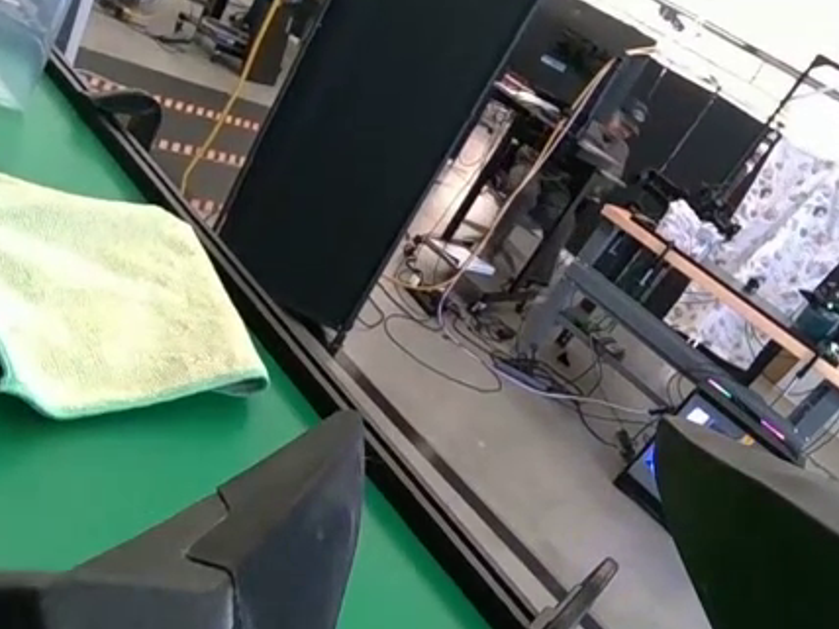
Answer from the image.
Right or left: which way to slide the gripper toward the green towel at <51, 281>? left
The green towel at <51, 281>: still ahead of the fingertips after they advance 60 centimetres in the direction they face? no
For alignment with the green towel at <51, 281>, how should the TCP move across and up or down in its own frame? left by 23.8 centimetres; down by 4.0 centimetres
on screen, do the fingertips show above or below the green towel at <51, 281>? below
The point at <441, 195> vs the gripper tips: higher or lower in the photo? higher
